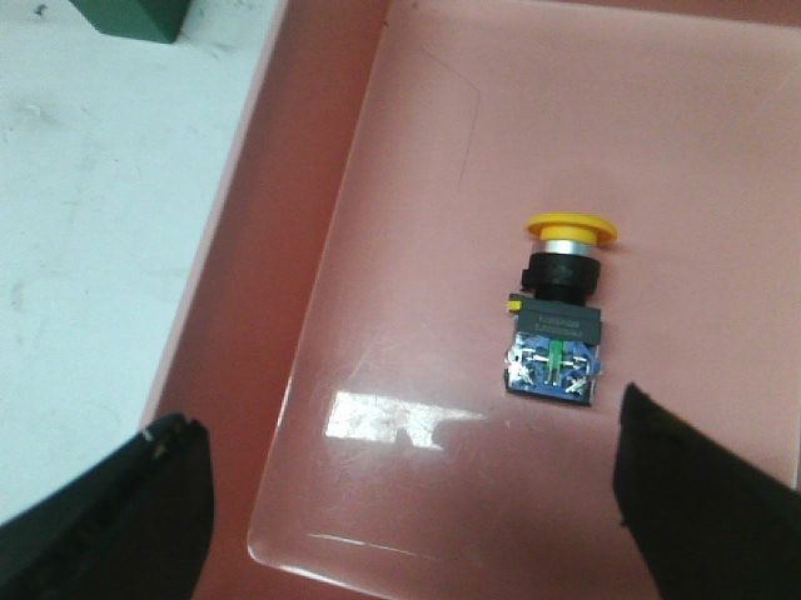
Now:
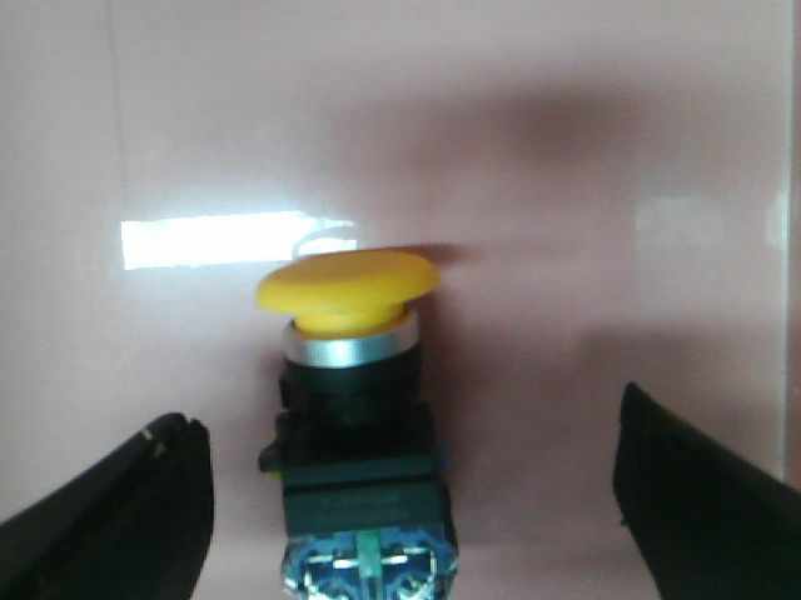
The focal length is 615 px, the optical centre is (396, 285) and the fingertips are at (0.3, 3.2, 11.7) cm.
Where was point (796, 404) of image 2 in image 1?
out of view
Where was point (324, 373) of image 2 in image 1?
[551, 255]
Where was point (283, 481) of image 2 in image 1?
[521, 306]
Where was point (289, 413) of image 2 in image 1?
[525, 287]
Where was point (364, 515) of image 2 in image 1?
[559, 330]
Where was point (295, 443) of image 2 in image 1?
[525, 293]
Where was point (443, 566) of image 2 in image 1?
[593, 371]
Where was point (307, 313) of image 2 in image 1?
[550, 222]
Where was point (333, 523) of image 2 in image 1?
[542, 330]
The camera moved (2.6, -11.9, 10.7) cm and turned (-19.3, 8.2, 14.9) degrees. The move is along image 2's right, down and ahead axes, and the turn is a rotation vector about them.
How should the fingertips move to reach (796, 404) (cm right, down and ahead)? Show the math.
In image 1: out of view, so can't triangulate
Depth by eye ≈ 15.4 cm
Right of the camera = (x - centre x) × depth / focal length = (796 - 396) × 15.4 / 615 = 10.0 cm
Down from the camera = (y - centre y) × depth / focal length = (404 - 285) × 15.4 / 615 = 3.0 cm
Offset = (right, down, depth) - fingertips = (10.0, 3.0, 15.4) - (0.3, 3.2, 11.7) = (9.7, -0.2, 3.7) cm
Between the fingers? no
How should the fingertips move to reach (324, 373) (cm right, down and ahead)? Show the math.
In image 1: (551, 255)
Lens distortion: small
Corrected for the turn = (551, 255) rotated by (19.3, -8.2, -14.9) degrees = (428, 10)
Disparity in y = 10 - 373 = -363 px
Pixels from centre = 10 - 285 = -275 px
Depth = (focal length × move down - pixels from centre × move ahead) / disparity = (615 × (-11.9) - (-275) × 10.7) / (-363) = (-7318.5 - (-2942.5)) / (-363) = -4376 / (-363) = 12.1 cm
Right of the camera = (x - centre x) × depth / focal length = (324 - 396) × 12.1 / 615 = -1.4 cm
Down from the camera = (y - centre y) × depth / focal length = (373 - 285) × 12.1 / 615 = 1.7 cm
Offset = (right, down, depth) - fingertips = (-1.4, 1.7, 12.1) - (0.3, 3.2, 11.7) = (-1.7, -1.5, 0.4) cm
Between the fingers? maybe
